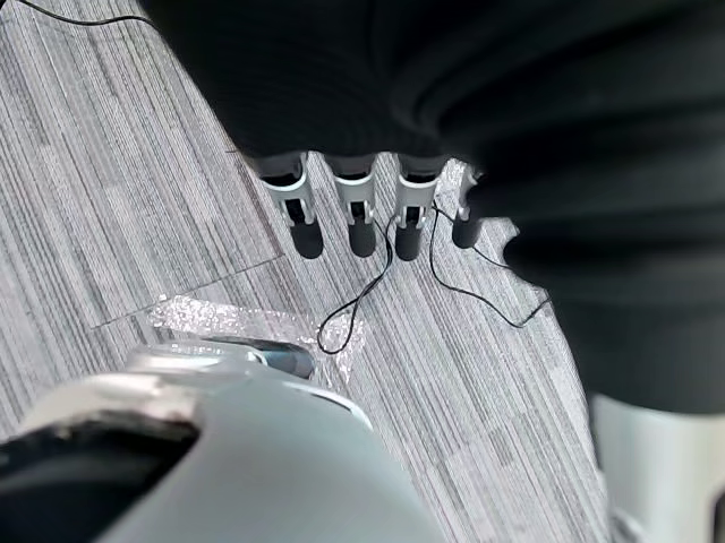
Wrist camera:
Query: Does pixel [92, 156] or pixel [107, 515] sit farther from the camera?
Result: Comparing pixel [92, 156] with pixel [107, 515], the object at greater depth is pixel [92, 156].
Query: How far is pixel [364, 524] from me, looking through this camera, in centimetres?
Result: The depth of pixel [364, 524] is 13.7 cm.
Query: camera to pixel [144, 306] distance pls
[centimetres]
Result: The camera is separated from pixel [144, 306] by 53.1 cm.
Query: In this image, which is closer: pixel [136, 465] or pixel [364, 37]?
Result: Of pixel [136, 465] and pixel [364, 37], nearest the camera position is pixel [364, 37].
